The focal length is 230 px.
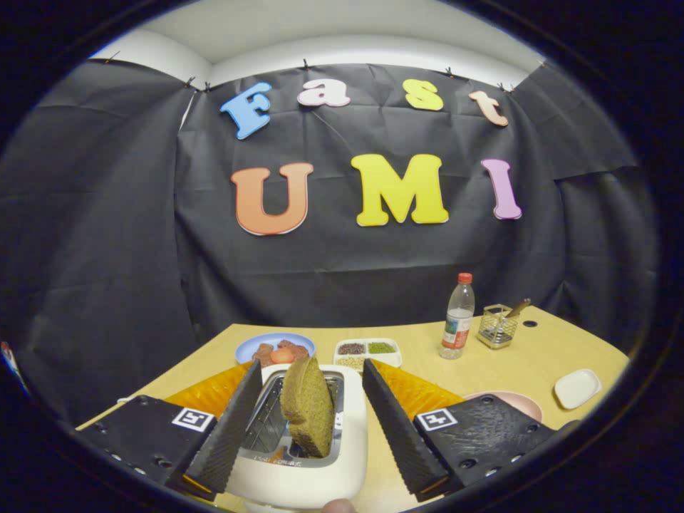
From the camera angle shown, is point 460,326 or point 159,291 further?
point 159,291

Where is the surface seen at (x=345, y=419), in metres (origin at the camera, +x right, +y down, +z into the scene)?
(0.008, 0.154, 0.142)

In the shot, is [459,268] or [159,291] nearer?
[159,291]

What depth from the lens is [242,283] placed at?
31.75 inches

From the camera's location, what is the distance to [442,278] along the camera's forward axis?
0.83 m

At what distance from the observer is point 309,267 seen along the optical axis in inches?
32.36

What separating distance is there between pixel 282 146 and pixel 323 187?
0.27m

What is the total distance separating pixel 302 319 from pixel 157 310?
21.83 inches

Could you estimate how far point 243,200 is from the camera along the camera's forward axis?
794 mm

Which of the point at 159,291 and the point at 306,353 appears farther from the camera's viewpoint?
the point at 159,291

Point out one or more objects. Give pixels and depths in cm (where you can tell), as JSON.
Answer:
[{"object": "small white dish", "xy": [577, 388]}, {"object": "blue plate", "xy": [257, 343], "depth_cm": 56.4}, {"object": "clear bottle", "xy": [458, 317]}, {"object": "white toaster", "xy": [303, 474]}, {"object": "pink plate", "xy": [527, 407]}, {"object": "wire holder", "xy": [497, 326]}]

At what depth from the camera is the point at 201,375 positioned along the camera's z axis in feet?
1.25

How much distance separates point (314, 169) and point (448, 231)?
1.892 feet

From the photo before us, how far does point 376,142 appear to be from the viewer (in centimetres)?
79.7

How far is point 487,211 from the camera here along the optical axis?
31.49 inches

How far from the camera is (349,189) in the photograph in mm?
811

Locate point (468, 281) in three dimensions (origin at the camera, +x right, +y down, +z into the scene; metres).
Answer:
(0.282, 0.062, 0.451)

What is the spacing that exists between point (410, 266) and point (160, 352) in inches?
39.45
